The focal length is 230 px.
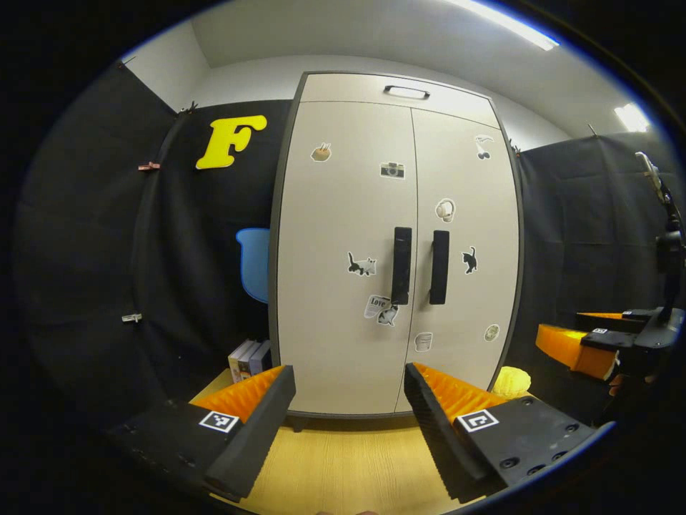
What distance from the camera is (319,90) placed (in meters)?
0.408

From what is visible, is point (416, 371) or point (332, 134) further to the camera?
point (332, 134)

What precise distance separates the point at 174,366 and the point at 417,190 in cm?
122.8

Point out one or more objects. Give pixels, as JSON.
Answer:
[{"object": "black cloth wall", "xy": [107, 250]}, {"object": "strip light", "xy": [507, 23]}, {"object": "dark stand", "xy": [668, 243]}, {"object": "pale wooden floor", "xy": [351, 465]}]

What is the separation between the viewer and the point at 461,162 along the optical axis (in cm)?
40.1

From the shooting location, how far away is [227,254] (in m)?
0.794

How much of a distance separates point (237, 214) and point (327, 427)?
2.889ft

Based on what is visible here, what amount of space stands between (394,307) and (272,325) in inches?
9.39

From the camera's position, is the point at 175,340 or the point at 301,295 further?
the point at 175,340

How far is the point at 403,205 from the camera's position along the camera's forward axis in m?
0.407

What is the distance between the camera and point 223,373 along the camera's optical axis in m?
0.758

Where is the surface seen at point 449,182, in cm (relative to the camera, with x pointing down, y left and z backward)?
(-17.2, -21.2, -40.3)

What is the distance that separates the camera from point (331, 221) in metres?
0.407

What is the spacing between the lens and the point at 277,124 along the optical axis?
31.46 inches

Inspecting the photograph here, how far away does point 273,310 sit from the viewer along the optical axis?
410 mm

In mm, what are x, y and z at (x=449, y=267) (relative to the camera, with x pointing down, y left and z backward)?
(22, -204, -403)

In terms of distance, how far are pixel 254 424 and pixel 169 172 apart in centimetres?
109.3

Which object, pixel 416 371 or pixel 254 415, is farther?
pixel 416 371
